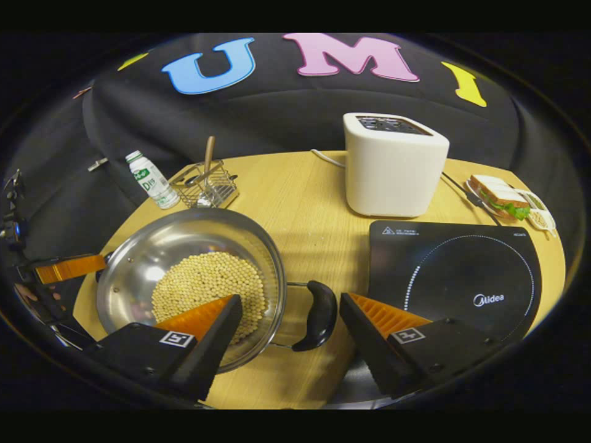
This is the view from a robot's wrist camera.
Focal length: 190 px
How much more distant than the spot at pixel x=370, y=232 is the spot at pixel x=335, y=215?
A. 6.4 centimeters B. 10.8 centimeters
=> B.
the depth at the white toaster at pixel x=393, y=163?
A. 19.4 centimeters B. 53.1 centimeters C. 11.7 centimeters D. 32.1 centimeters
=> A.
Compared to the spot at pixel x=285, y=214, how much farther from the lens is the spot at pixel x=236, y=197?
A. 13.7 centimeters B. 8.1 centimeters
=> B.
